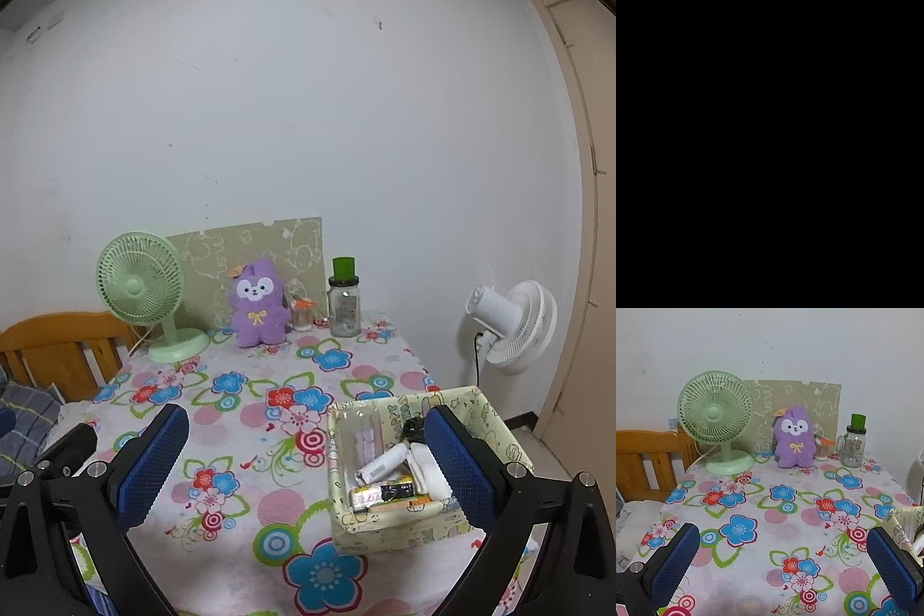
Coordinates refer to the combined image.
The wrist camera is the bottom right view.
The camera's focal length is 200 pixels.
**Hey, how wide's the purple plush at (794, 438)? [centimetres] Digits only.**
13.9

